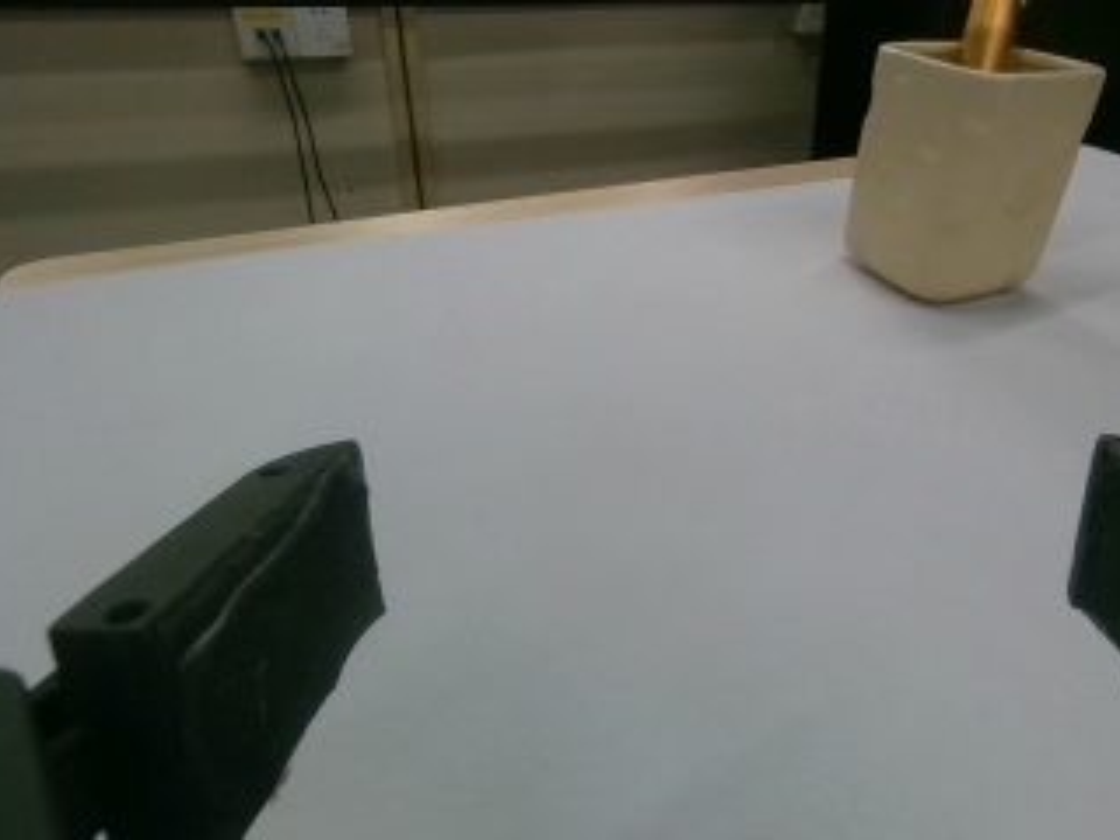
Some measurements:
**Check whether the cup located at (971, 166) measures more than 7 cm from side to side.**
yes

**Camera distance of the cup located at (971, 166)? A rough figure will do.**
34 cm

